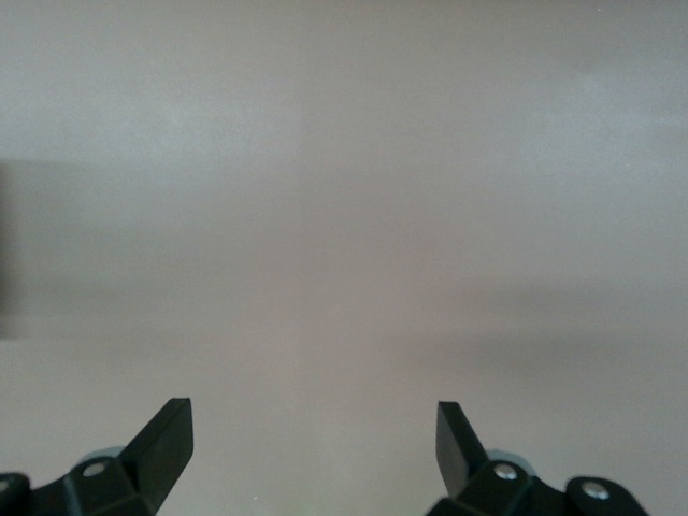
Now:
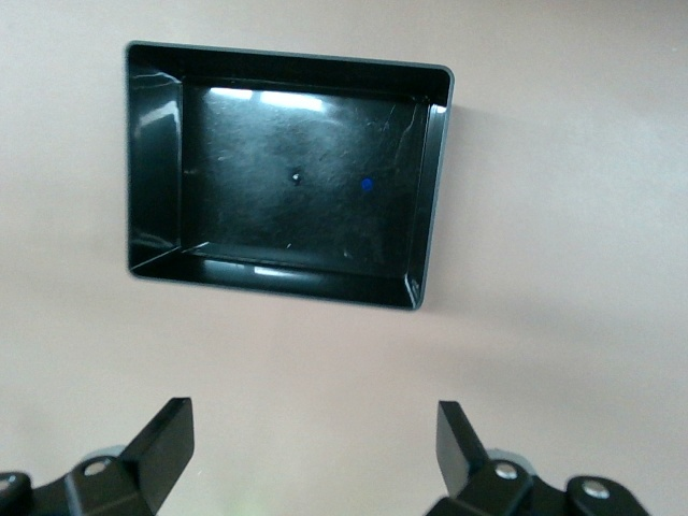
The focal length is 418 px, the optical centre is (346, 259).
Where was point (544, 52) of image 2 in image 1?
[486, 37]
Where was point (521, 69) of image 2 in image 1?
[470, 56]
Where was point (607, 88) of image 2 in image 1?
[550, 56]
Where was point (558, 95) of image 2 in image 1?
[508, 71]
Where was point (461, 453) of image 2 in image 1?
on the gripper
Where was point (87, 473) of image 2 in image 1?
on the gripper
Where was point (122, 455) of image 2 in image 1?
on the gripper
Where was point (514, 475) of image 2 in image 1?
on the gripper
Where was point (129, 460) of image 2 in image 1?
on the gripper
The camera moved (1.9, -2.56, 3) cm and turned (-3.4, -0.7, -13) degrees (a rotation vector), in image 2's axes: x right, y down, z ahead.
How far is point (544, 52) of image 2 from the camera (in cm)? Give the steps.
In image 1: (486, 37)
Lens distortion: small
With the camera's turn undone = (486, 37) rotated by (3.4, 0.7, 13) degrees = (547, 43)
Shift in y = 43 - 52 = -9 px, too small to triangulate
Depth ≈ 45.6 cm
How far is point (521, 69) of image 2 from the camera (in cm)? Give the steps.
In image 1: (470, 56)
Lens distortion: small
With the camera's turn undone = (470, 56) rotated by (3.4, 0.7, 13) degrees = (526, 59)
Shift in y = 59 - 69 = -10 px
Pixels from centre = 59 - 259 = -200 px
Depth = (focal length × move down - pixels from centre × move ahead) / shift = (418 × (-2.56) - (-200) × 3) / (-10) = (-1070.08 - (-600)) / (-10) = -470.08 / (-10) = 47.0 cm
